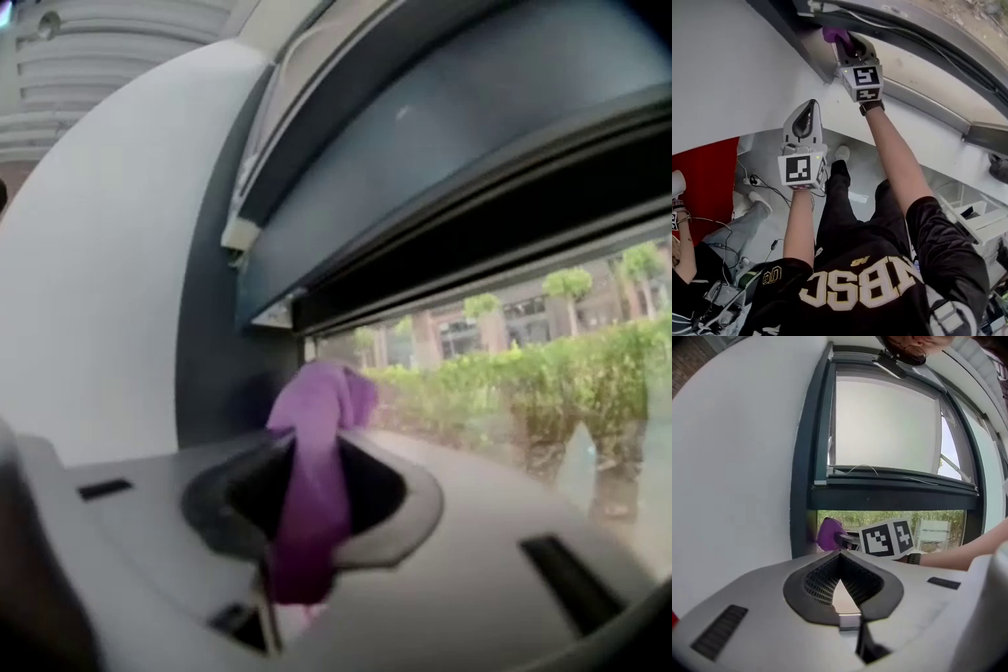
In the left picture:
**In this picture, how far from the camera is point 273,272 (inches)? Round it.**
4 inches

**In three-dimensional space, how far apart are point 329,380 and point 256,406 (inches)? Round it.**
3 inches

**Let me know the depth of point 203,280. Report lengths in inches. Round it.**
5 inches

